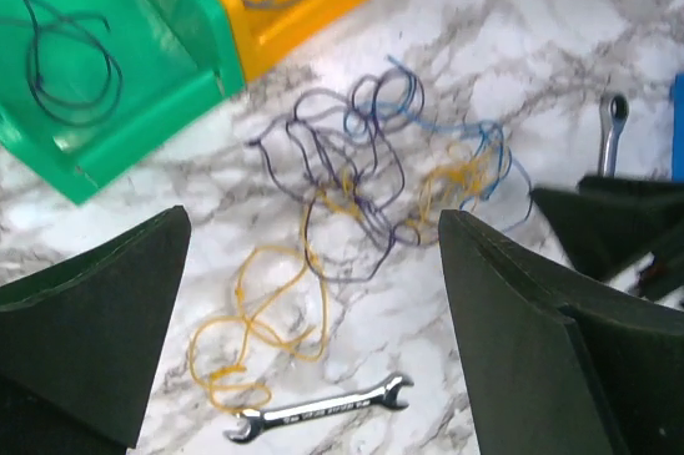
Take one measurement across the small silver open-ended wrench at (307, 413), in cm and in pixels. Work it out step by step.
Real size ≈ 14.0 cm
Opposite edges: (224, 434), (400, 390)
Size in the image = sqrt((400 - 224)^2 + (434 - 390)^2) = 181 px
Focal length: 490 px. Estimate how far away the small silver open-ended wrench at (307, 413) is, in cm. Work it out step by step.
Distance = focal length * real size / size in the image = 490 * 14.0 / 181 = 37.9 cm
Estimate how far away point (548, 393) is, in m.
0.076
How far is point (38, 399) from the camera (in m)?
0.073
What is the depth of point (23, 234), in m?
0.283
